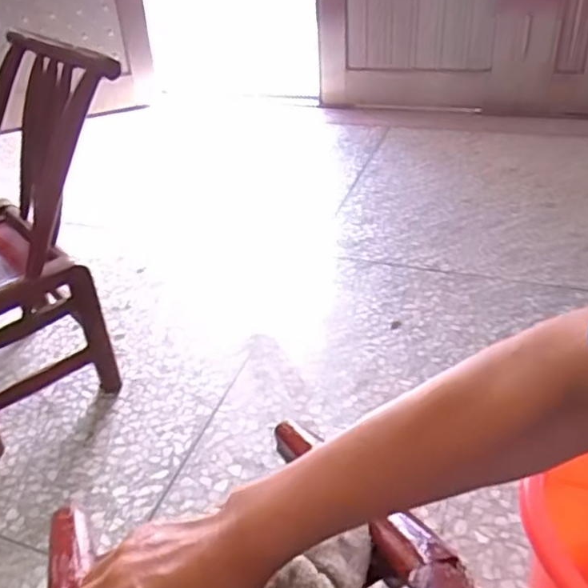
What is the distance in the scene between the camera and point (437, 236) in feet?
5.620

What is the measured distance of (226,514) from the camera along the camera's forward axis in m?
0.376

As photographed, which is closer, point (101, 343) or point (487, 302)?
point (101, 343)

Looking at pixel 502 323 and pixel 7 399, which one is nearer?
pixel 7 399

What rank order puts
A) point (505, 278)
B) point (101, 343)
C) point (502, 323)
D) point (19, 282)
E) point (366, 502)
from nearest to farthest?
point (366, 502)
point (19, 282)
point (101, 343)
point (502, 323)
point (505, 278)

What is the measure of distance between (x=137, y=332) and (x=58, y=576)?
3.186 ft

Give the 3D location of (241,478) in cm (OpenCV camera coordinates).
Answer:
(-9.0, 31.1, 106.7)

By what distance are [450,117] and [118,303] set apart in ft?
5.453

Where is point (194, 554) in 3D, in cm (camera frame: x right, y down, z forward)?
(-5.7, 14.7, 35.5)

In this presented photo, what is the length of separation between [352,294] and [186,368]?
44.7 centimetres

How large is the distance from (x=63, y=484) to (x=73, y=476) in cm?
2.1

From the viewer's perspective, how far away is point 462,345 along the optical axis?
1341 millimetres

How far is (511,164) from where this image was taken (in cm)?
211.5

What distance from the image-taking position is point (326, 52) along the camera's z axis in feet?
9.072

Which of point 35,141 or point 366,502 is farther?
point 35,141

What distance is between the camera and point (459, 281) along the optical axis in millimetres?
1540

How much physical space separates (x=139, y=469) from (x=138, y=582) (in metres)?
0.787

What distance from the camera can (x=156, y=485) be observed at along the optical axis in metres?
1.068

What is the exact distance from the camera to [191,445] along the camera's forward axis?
1.135 m

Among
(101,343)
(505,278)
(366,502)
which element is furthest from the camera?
(505,278)

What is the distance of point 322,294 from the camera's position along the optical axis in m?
1.548

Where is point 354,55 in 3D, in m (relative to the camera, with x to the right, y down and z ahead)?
(0.261, -1.025, 2.655)

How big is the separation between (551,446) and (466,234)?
1450 mm
